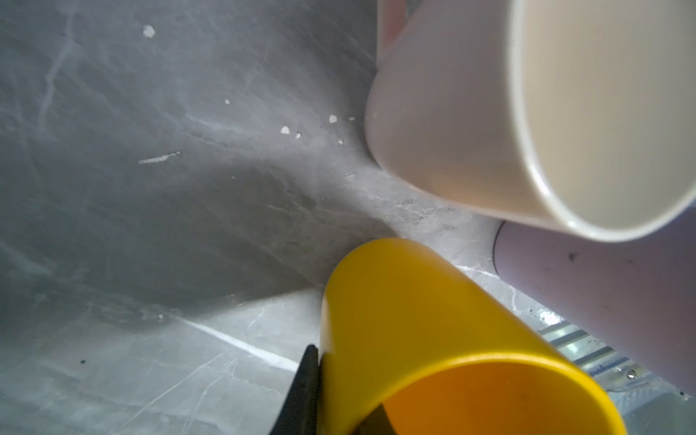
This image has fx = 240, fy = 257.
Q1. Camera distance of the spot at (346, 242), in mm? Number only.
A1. 151

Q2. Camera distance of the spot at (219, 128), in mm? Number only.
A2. 122

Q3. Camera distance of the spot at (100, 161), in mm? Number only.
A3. 112

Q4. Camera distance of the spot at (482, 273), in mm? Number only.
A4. 185

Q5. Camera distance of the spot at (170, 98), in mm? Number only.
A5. 114

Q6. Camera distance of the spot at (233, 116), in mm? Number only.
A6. 122

